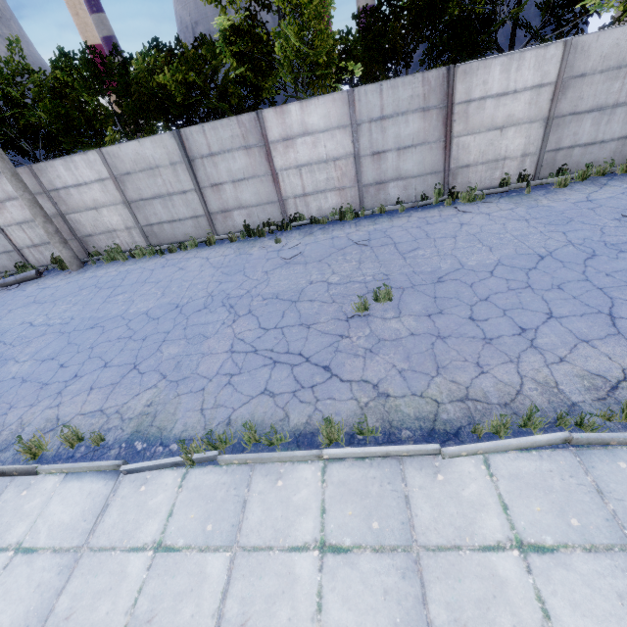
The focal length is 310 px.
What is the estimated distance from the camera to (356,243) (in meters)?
9.42

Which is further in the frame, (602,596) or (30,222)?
(30,222)

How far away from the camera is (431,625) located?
280cm

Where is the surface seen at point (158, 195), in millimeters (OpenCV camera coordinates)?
(-5770, -4386, 11648)

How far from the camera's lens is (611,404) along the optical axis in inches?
160

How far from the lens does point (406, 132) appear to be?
32.8ft

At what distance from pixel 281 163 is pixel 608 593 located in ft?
38.4

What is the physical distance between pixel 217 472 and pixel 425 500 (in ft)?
9.02

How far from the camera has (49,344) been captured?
8195 mm

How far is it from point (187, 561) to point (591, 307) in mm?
7236

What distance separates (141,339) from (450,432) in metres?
6.88

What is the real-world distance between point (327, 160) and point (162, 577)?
11.1 metres

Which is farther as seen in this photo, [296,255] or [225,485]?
[296,255]

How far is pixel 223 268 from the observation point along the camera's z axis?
32.4 ft

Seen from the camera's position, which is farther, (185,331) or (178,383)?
(185,331)

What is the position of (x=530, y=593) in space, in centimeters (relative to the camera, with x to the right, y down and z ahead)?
(197, 254, 284)

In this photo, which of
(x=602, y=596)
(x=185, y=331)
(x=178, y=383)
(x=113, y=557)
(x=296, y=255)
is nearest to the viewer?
(x=602, y=596)

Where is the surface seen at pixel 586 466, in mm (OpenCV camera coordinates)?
(3097, 1740, 3559)

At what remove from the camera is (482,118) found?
9539 mm

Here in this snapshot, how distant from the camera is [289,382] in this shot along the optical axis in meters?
5.47

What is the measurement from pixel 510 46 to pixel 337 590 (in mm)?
20361

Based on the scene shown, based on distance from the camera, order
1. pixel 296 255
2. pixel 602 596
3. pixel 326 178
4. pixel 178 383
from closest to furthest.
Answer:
1. pixel 602 596
2. pixel 178 383
3. pixel 296 255
4. pixel 326 178

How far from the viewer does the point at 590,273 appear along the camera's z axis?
6.24 meters
